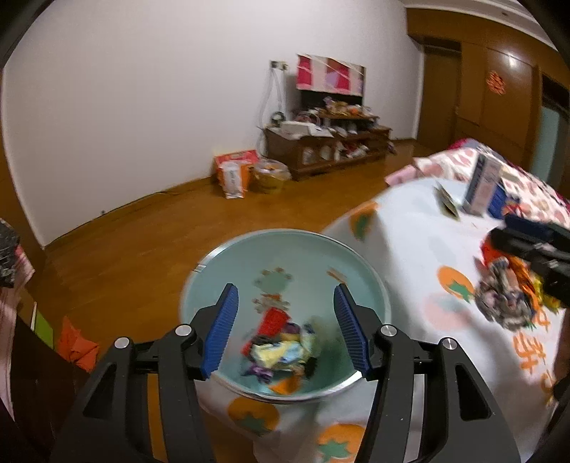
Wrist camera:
Straight-line distance, the bowl located at (371,285) to the spot at (361,321): 17.4 cm.
The camera depth at the bowl located at (371,285) is 24.0 cm.
The distance from the camera to the spot at (134,196) is 150.3 cm.
The distance between the camera and the spot at (361,321) comes out to 8.3 cm.
The distance separating the spot at (134,196) and the spot at (209,237) is roughly 89.8 cm.
